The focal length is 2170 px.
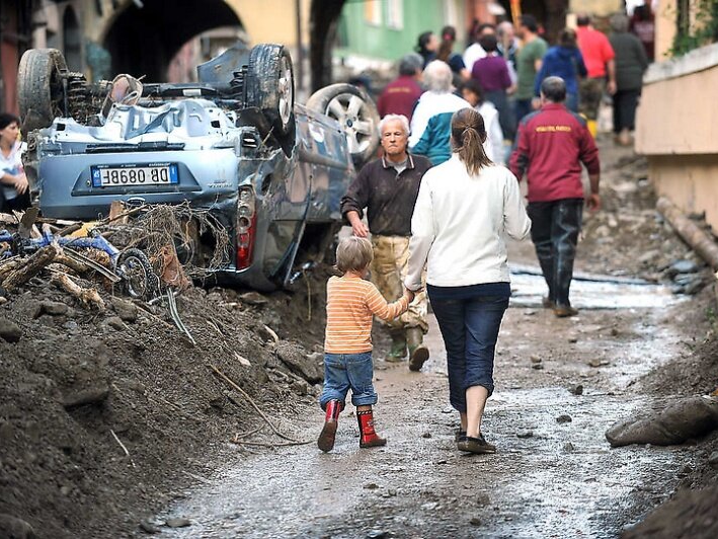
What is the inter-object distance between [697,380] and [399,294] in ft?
10.8

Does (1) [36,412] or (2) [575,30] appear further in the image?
(2) [575,30]

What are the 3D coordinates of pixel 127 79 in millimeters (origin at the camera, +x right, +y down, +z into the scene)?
(-1833, -1501, 17166)

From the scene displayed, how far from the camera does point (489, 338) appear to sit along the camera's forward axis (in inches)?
459

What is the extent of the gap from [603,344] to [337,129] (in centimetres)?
360

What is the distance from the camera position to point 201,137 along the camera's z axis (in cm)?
1565

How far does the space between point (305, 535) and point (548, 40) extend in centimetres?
4902

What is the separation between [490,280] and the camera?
11556 mm

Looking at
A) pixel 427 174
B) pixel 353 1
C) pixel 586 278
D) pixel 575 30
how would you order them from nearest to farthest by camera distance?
1. pixel 427 174
2. pixel 586 278
3. pixel 575 30
4. pixel 353 1

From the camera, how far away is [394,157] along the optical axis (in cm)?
1587

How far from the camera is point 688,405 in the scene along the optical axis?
1134cm

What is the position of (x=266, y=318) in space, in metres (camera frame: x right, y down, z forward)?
(-0.69, 0.37, 16.21)

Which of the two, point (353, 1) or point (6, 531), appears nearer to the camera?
point (6, 531)

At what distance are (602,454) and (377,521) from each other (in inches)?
91.4

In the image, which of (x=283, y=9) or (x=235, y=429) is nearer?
(x=235, y=429)

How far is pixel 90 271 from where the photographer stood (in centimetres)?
1318

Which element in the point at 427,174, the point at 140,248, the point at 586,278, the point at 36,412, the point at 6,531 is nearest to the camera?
the point at 6,531

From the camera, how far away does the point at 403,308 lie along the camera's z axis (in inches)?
453

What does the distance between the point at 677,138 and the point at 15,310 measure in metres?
15.7

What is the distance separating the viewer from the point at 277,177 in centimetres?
1598

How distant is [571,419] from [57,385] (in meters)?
3.61

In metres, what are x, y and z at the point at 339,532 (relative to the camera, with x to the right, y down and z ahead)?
(-0.08, 1.11, 9.14)

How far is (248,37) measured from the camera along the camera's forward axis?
4722cm
